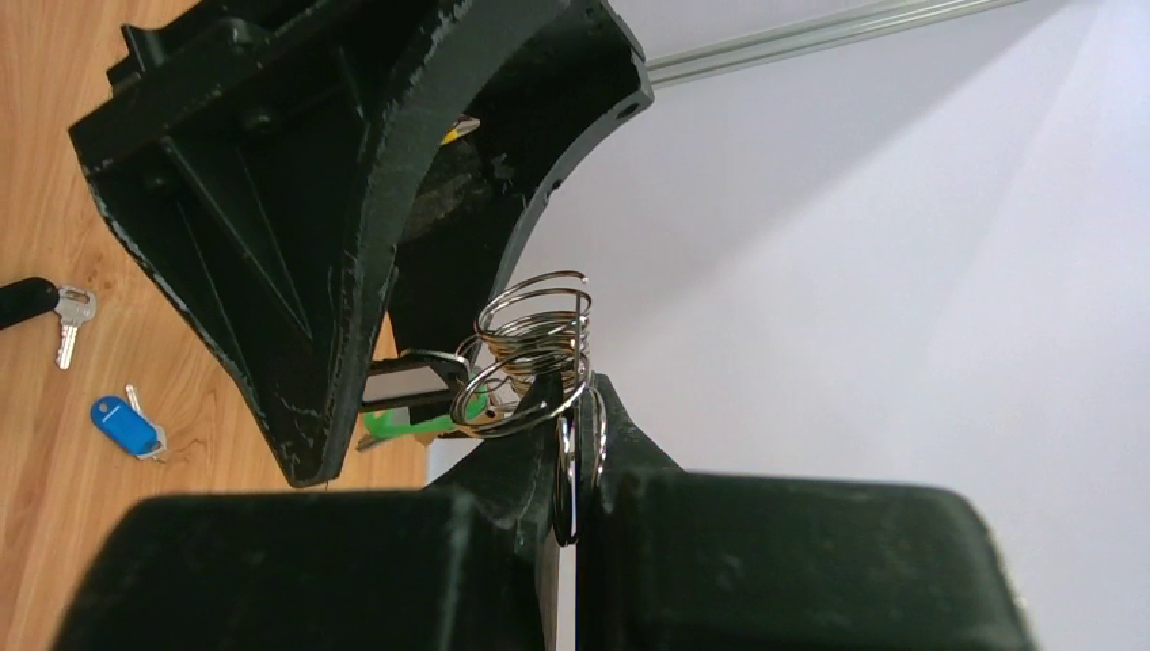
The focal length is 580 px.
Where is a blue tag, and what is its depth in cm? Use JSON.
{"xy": [121, 423], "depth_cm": 38.5}
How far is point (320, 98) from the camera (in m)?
0.110
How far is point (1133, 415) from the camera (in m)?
0.578
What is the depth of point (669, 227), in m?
0.788
